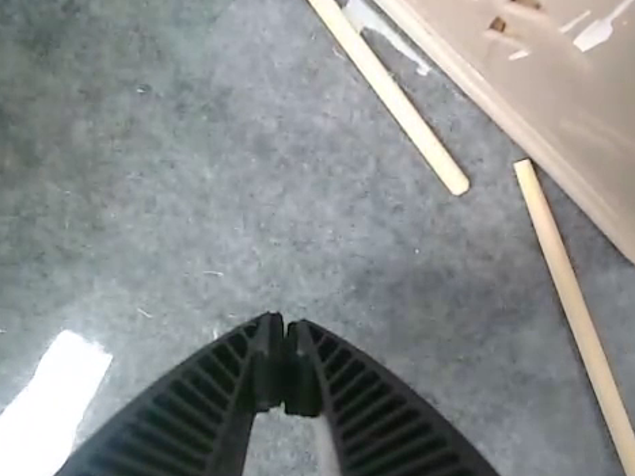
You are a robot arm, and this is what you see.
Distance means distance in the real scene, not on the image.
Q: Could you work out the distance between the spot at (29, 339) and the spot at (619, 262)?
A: 165 millimetres
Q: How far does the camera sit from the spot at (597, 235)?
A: 171 millimetres
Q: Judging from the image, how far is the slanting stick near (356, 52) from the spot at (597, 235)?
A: 86 millimetres
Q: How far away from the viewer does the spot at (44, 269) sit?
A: 171 millimetres
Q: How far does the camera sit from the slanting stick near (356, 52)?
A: 171 millimetres
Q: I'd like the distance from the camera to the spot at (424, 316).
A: 171 millimetres
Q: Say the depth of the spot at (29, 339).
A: 170 millimetres
